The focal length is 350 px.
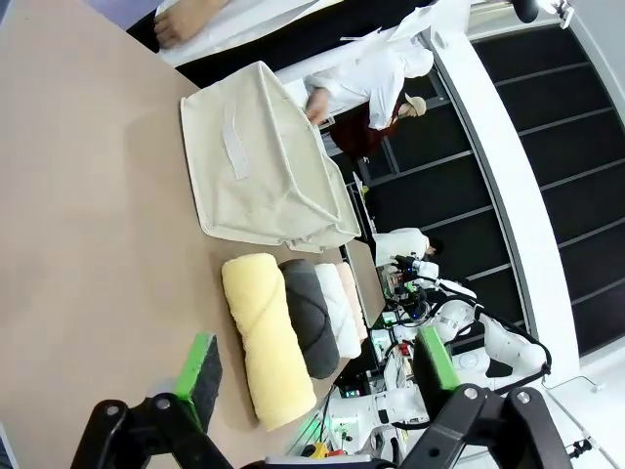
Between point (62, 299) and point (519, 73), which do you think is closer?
point (62, 299)

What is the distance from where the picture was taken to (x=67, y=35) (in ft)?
0.872

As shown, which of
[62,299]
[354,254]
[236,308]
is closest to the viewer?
[62,299]

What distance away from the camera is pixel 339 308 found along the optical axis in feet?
2.482

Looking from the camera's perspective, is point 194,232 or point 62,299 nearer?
point 62,299

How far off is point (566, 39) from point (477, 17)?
137.8 cm

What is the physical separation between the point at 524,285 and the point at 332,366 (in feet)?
13.207

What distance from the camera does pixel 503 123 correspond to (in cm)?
375.0

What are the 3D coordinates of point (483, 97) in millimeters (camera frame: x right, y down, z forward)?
(2133, -1784, 3818)

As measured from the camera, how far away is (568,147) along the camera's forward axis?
3481 millimetres

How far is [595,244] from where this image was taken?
3.417 metres

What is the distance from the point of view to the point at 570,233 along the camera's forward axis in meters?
3.509

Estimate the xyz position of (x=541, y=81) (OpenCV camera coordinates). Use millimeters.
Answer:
(2932, -2035, 3552)

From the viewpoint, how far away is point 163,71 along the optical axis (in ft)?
1.480

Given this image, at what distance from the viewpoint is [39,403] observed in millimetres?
164

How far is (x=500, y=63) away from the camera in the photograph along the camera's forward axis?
3712mm

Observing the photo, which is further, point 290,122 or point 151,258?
point 290,122

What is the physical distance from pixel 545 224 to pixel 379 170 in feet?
7.176

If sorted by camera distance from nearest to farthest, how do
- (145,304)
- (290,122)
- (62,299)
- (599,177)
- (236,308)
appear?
1. (62,299)
2. (145,304)
3. (236,308)
4. (290,122)
5. (599,177)

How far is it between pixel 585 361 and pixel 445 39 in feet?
14.914

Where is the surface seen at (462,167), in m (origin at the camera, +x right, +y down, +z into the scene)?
(1.842, -0.896, 4.039)

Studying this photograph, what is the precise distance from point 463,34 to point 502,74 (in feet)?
2.528

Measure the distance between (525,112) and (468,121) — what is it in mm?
778
